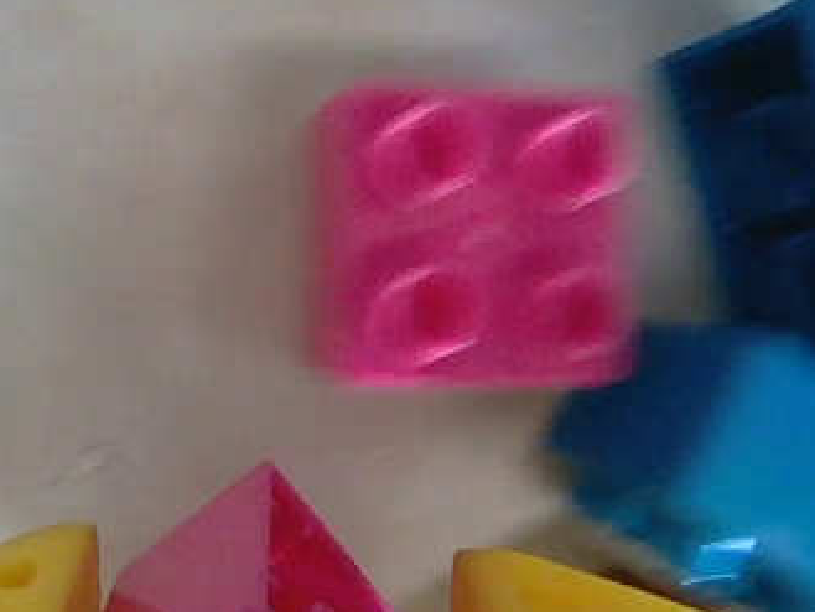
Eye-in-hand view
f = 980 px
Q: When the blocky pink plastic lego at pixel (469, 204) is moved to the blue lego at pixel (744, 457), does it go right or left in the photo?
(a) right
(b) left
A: a
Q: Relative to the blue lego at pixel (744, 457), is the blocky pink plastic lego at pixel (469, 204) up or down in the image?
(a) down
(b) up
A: b
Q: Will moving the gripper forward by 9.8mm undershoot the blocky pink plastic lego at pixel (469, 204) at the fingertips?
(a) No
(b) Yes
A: b
